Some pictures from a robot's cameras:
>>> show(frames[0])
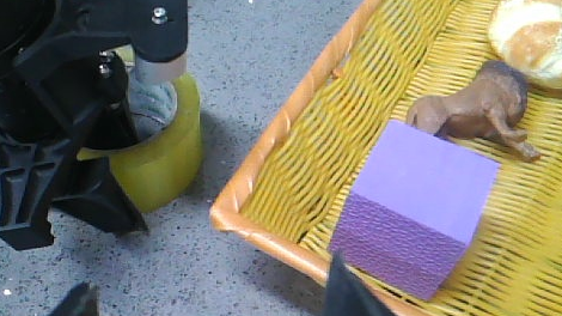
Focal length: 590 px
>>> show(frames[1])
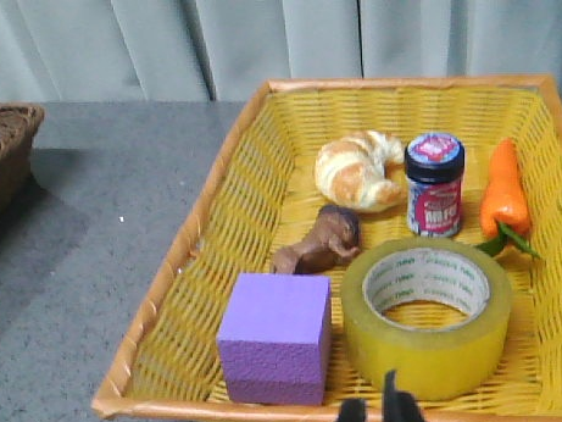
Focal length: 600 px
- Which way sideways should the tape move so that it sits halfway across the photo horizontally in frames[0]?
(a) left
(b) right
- b
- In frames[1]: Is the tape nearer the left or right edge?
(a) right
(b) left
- a
